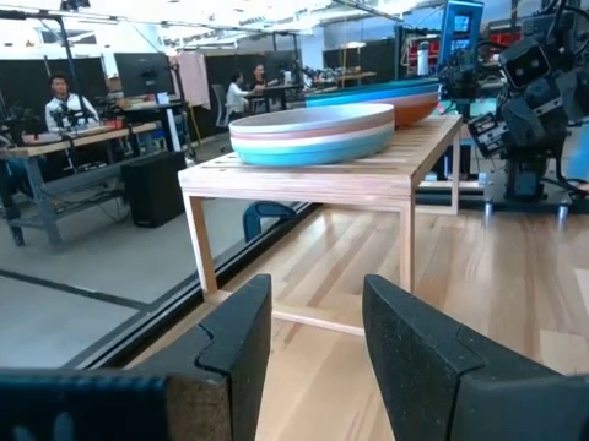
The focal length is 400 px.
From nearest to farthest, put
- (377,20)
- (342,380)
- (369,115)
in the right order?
(342,380), (369,115), (377,20)

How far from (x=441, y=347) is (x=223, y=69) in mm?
4889

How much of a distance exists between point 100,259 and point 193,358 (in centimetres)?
318.1

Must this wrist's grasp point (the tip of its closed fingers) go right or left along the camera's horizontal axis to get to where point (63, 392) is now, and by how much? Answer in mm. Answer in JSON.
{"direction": "left", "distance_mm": 28}

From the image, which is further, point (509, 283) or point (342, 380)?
point (509, 283)

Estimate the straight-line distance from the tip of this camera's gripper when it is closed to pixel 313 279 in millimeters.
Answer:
420

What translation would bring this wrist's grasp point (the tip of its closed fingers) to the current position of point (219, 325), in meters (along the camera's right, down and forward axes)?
(-0.022, -0.001, -0.037)

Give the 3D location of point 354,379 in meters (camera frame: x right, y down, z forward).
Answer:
(0.052, 0.139, 0.347)

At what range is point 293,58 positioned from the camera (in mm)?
4505

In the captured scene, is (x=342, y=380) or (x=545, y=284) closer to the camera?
(x=342, y=380)

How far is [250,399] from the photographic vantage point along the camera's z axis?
74 millimetres

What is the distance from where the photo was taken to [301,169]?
386 millimetres

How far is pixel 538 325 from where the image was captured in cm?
38.9

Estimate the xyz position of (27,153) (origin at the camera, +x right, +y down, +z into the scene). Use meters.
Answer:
(-1.911, -0.480, 2.783)

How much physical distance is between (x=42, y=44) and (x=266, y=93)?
225.8cm

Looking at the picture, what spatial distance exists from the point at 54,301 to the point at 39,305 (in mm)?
79

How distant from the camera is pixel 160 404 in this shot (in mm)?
35

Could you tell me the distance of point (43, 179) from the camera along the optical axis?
121.86 inches

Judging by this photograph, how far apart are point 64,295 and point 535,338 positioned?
262.5 cm

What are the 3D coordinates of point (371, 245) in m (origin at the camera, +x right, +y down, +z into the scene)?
(0.117, 0.038, 0.611)

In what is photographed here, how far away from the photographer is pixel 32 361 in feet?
5.871

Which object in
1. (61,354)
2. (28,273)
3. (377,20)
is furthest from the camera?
(377,20)

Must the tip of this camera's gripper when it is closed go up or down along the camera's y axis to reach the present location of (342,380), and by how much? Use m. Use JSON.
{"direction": "down", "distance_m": 0.120}

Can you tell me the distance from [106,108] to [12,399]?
4.428 metres

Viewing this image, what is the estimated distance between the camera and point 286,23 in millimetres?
4403

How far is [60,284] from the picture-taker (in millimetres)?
2547
